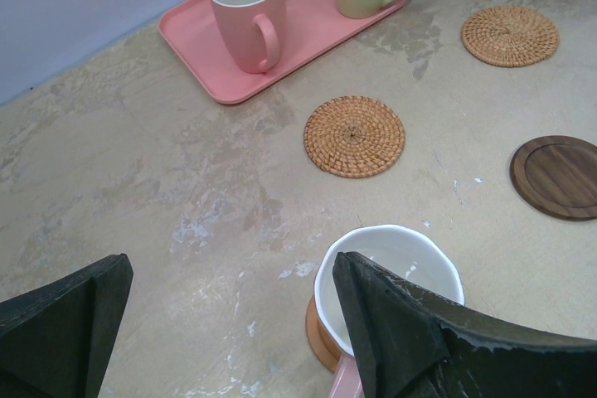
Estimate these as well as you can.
<question>Give the horizontal offset in the image from the fingertips to the cup located at 250,20.</question>
<answer>6 mm to the right</answer>
<question>Give the horizontal offset in the image from the fingertips to the woven coaster located at 353,136.</question>
<answer>118 mm to the right</answer>
<question>Give the horizontal offset in the image from the fingertips to the pink tray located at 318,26.</question>
<answer>97 mm to the right</answer>
<question>Along the direction of approach, how far does the cup located at 250,20 lie ahead of the tips?</question>
<answer>about 308 mm</answer>
<question>Forward gap along the approach axis between gripper tips and the pink tray?</question>
<answer>about 411 mm</answer>
